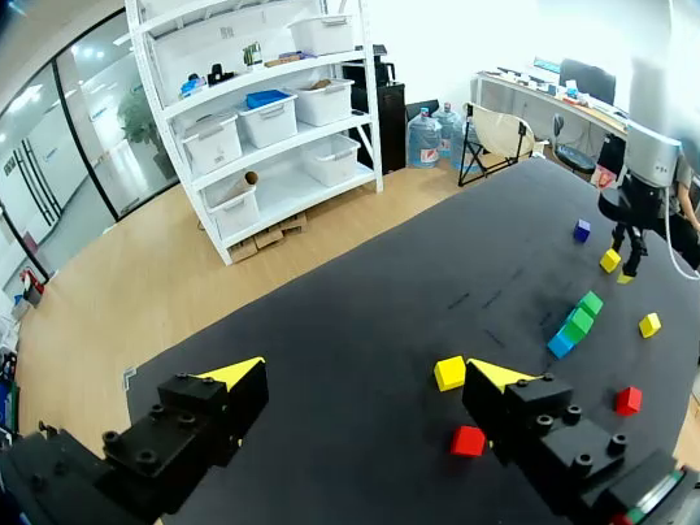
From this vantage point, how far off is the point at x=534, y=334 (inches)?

12.2 inches

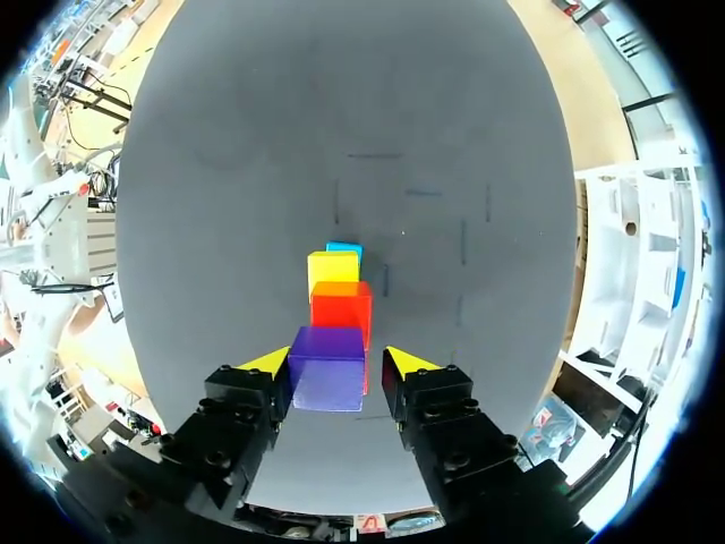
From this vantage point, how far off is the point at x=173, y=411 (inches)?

10.5 inches

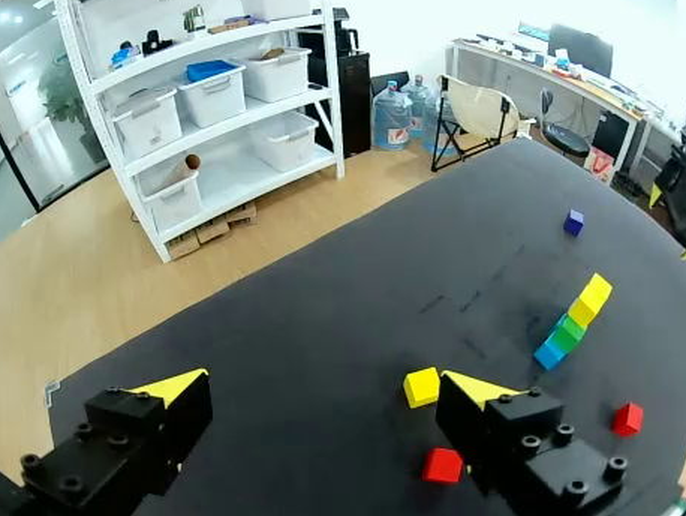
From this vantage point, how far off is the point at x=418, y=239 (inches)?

18.2 inches

